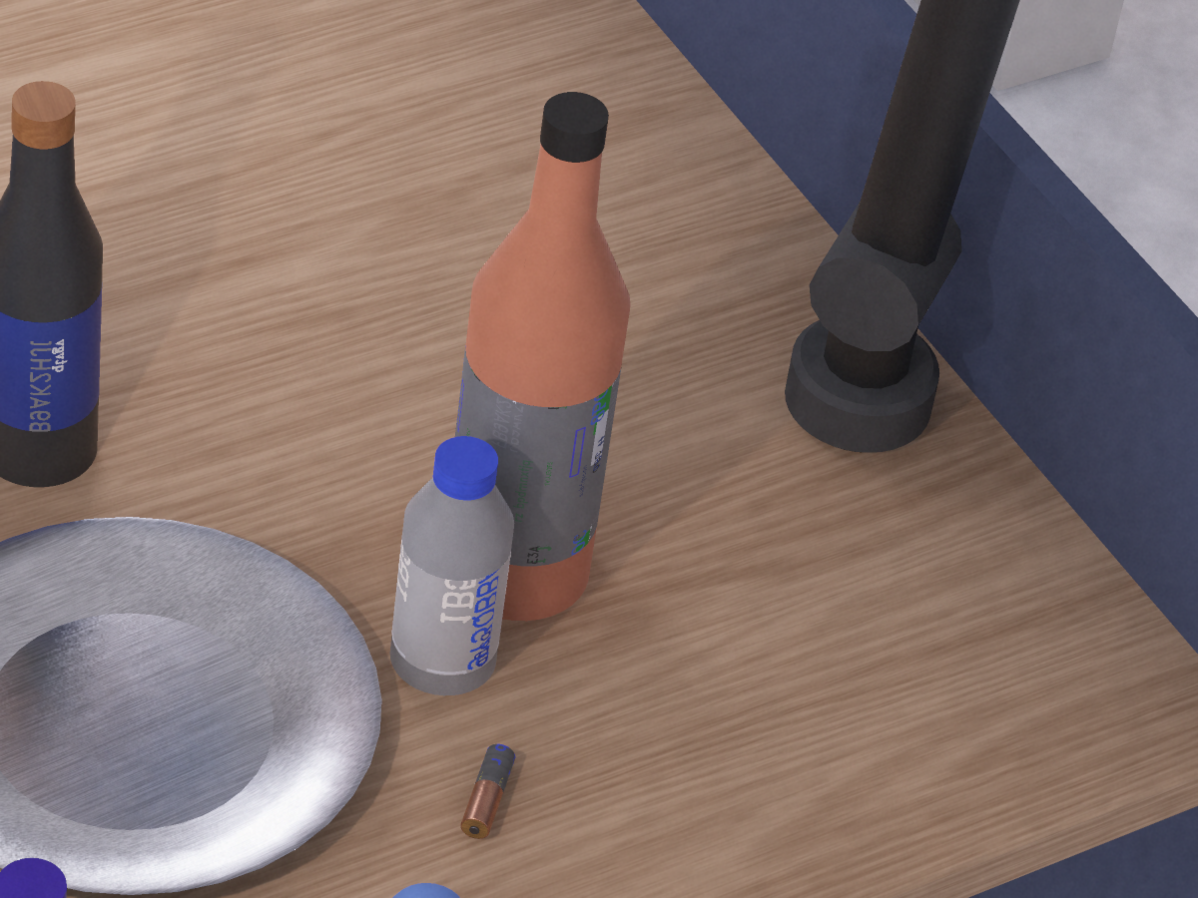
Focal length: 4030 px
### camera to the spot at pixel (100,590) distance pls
6.6 feet

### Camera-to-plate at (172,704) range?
6.4 feet

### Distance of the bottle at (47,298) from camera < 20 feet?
yes

